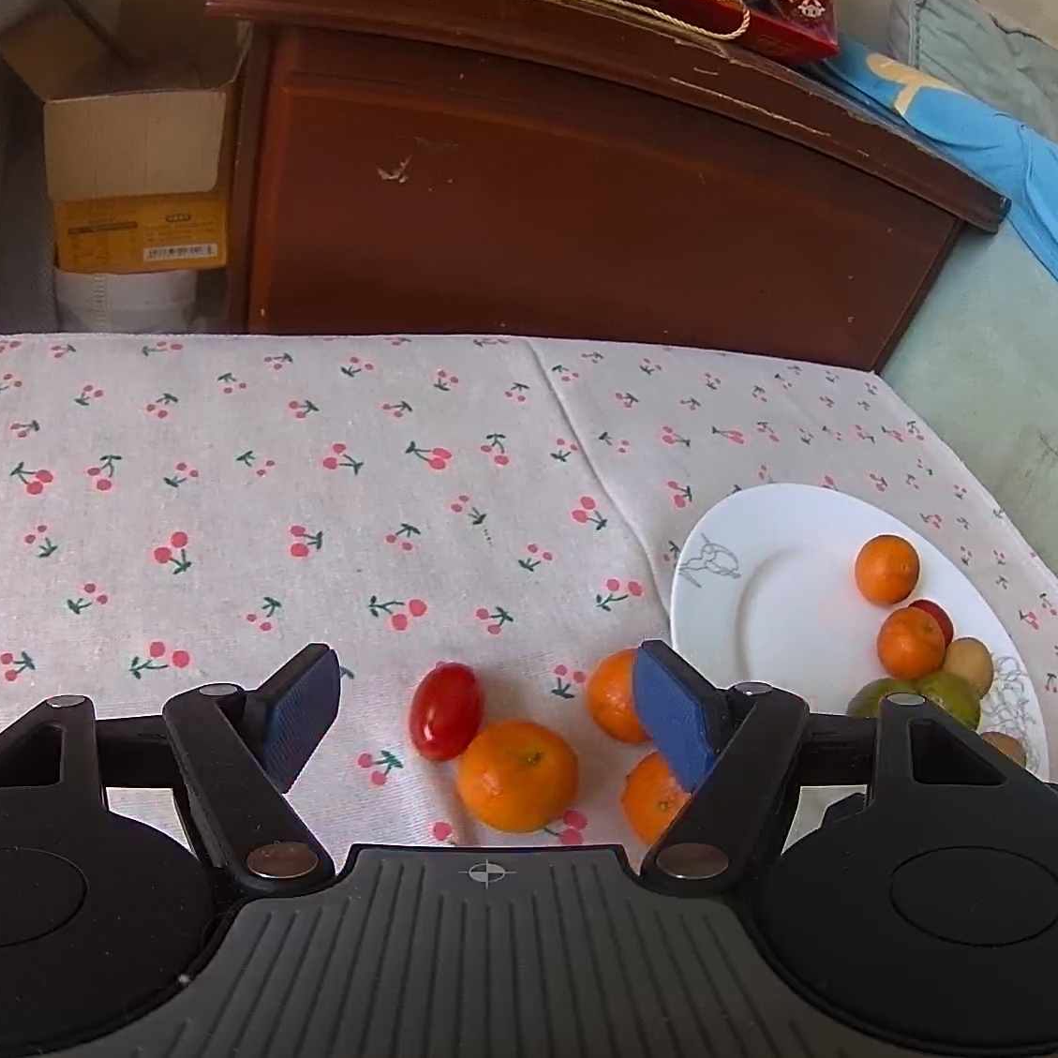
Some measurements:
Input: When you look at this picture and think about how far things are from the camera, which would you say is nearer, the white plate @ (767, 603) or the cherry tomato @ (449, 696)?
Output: cherry tomato
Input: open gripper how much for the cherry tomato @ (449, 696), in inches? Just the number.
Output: 0.8
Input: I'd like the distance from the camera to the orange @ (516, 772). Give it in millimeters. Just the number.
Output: 170
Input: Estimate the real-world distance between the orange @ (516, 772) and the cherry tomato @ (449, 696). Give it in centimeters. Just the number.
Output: 3.0
